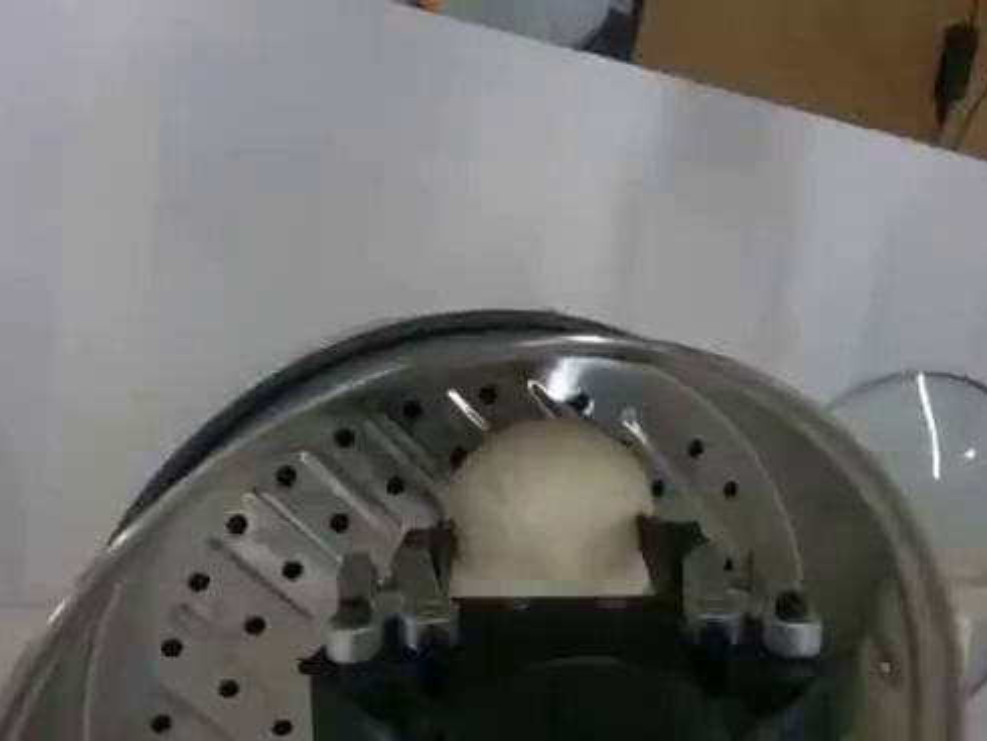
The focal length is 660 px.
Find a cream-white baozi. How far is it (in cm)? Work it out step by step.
Pixel: (544, 504)
Opposite edges: (448, 509), (653, 506)
Span in pixels = sqrt((653 - 448)**2 + (509 - 506)**2) = 205 px
True span ~ 6.6 cm
Distance from the camera = focal length * true span / span in pixels = 660 * 6.6 / 205 = 21.2 cm
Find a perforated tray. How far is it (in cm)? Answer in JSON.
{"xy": [274, 546], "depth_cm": 22.4}
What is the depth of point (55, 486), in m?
0.33
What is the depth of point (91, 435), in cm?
33.5
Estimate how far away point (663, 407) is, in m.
0.25
